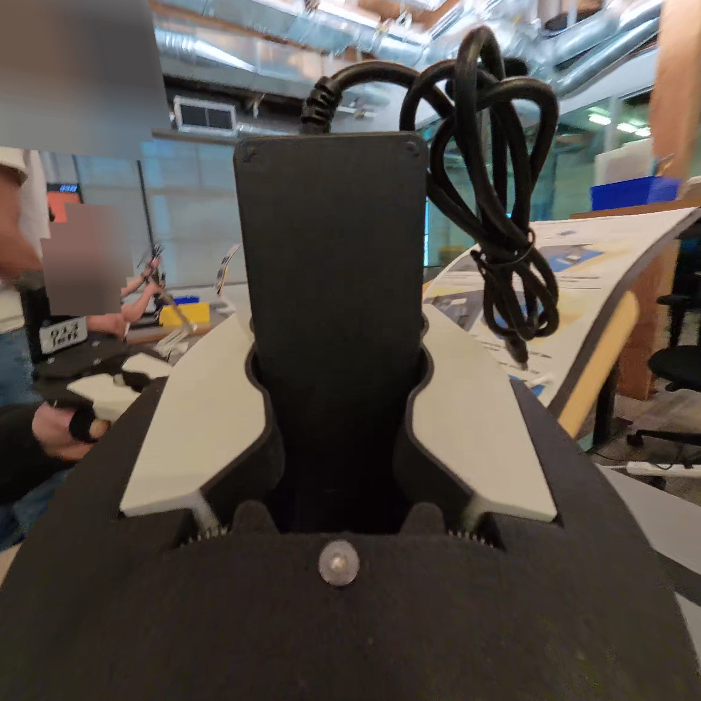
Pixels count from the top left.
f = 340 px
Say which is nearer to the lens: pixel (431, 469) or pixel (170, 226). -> Pixel (431, 469)
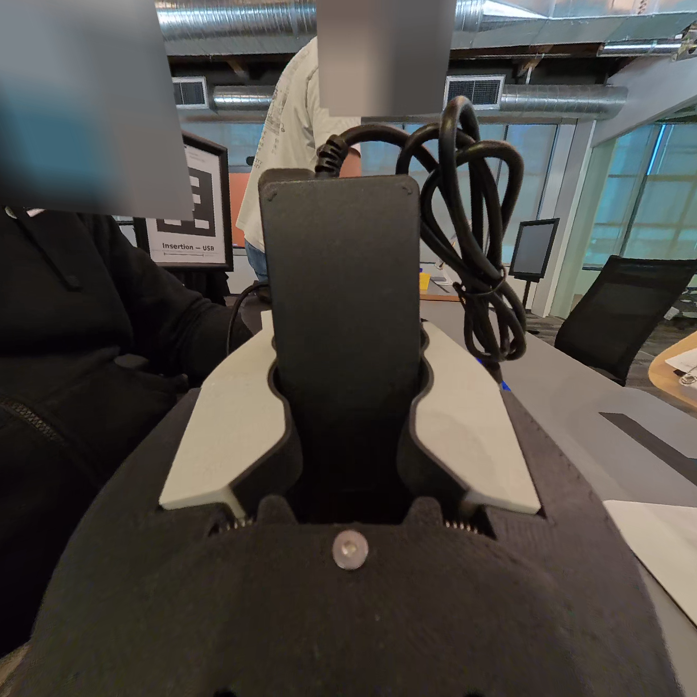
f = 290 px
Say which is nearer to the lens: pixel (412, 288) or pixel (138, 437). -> Pixel (412, 288)
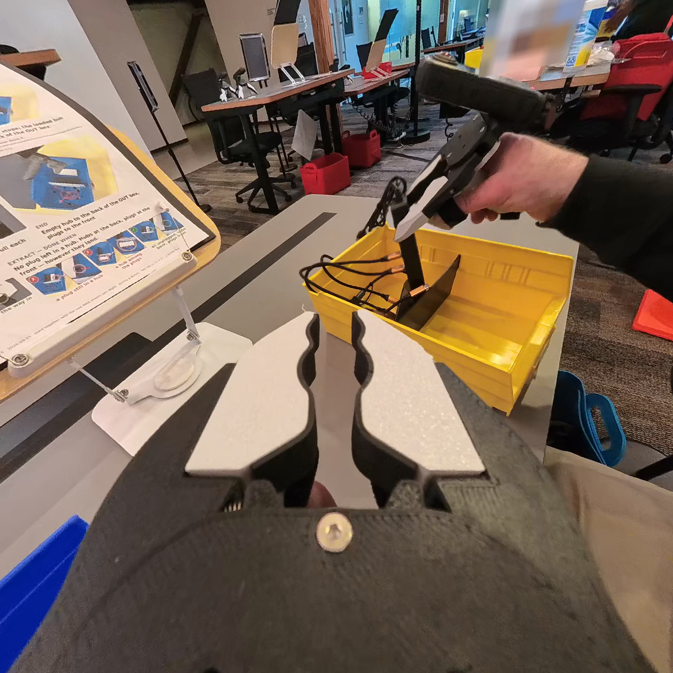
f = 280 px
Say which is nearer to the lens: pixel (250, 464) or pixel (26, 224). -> Pixel (250, 464)
